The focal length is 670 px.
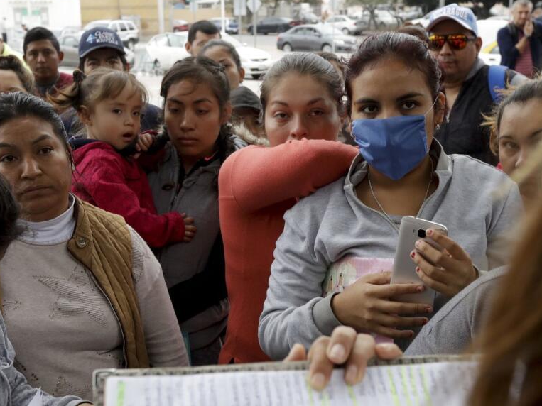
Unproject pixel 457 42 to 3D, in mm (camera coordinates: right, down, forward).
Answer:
(1172, -1010, 4265)

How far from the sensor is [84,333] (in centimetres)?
213

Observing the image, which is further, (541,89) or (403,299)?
(541,89)

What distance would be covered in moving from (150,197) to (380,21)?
34.9 metres

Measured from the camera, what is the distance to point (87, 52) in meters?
5.04

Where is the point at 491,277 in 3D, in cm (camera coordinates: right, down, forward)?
(44, 15, 137)

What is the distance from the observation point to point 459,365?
2.26 feet

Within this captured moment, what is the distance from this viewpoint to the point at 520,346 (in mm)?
553

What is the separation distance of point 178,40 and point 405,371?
20.7m

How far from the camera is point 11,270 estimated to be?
2144 mm

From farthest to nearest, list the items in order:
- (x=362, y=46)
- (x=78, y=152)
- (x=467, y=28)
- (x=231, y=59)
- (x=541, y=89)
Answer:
1. (x=231, y=59)
2. (x=467, y=28)
3. (x=78, y=152)
4. (x=541, y=89)
5. (x=362, y=46)

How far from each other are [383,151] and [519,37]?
688 cm

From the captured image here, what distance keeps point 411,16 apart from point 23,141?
36.2 metres

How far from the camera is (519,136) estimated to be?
2583mm

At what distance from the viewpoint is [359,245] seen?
6.20 feet

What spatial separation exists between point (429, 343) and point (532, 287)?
0.96 m

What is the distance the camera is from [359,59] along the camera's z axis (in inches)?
81.5

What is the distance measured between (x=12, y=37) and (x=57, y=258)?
33.9 metres

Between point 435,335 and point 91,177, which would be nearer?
point 435,335

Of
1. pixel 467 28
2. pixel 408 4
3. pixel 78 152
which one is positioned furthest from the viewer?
pixel 408 4

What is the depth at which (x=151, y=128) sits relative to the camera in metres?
4.01

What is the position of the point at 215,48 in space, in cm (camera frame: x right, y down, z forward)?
(-45, -125, 542)

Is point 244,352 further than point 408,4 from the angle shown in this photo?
No
